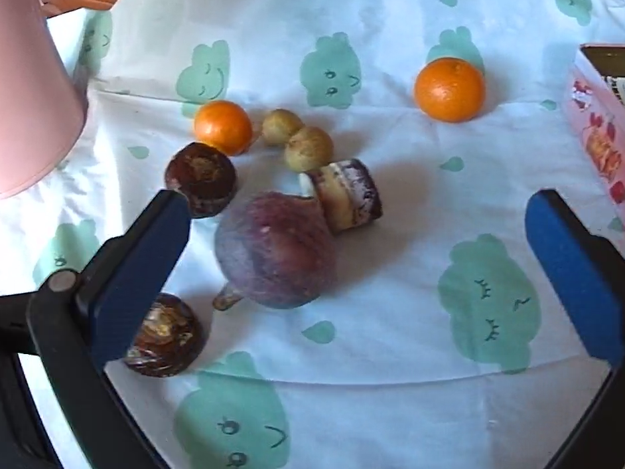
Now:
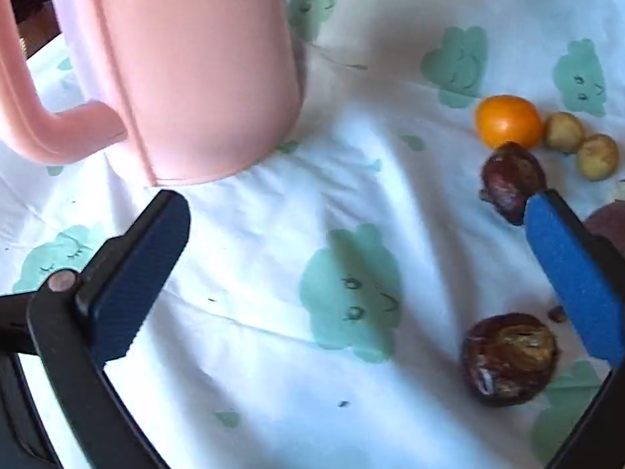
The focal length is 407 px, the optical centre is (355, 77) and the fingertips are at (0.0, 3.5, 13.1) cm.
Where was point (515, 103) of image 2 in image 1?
[218, 106]
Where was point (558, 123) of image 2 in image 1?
[267, 121]
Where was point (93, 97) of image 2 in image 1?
out of view
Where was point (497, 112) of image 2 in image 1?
[202, 117]
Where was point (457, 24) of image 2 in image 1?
[204, 40]
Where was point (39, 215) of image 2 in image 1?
out of view
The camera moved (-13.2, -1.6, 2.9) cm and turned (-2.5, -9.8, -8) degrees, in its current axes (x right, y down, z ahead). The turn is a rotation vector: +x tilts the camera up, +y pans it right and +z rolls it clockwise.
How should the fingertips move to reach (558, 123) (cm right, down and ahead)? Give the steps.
Same point in image 1: (267, 121)
Lens distortion: too large to triangulate
Depth by eye: about 21.5 cm
Right of the camera: about 11.8 cm
Down from the camera: about 2.7 cm
Offset = (right, down, depth) - fingertips = (11.8, 2.7, 21.5) - (0.0, 3.5, 13.1) = (11.8, -0.8, 8.4) cm
Between the fingers? no
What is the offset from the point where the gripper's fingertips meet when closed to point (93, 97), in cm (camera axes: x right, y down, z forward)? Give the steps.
Same point in image 1: out of view, so can't triangulate
Depth by eye: about 17.1 cm
Right of the camera: about -13.0 cm
Down from the camera: about 1.0 cm
Offset = (right, down, depth) - fingertips = (-13.0, 1.0, 17.1) - (0.0, 3.5, 13.1) = (-13.0, -2.5, 4.0) cm
Between the fingers? no
